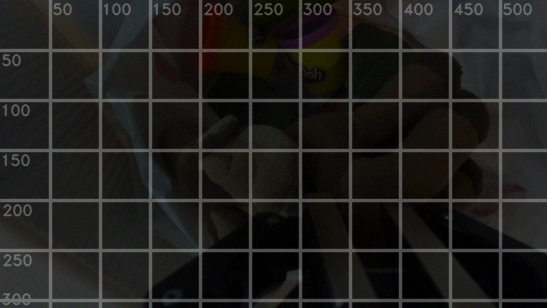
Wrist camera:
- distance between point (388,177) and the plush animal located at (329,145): 0.036 meters
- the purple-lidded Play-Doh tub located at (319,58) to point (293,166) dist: 0.135 meters
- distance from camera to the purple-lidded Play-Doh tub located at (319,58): 0.246 meters
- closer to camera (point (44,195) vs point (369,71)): point (44,195)
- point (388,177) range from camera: 0.120 meters
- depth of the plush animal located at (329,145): 0.149 meters
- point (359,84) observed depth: 0.243 meters
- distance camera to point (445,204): 0.129 meters
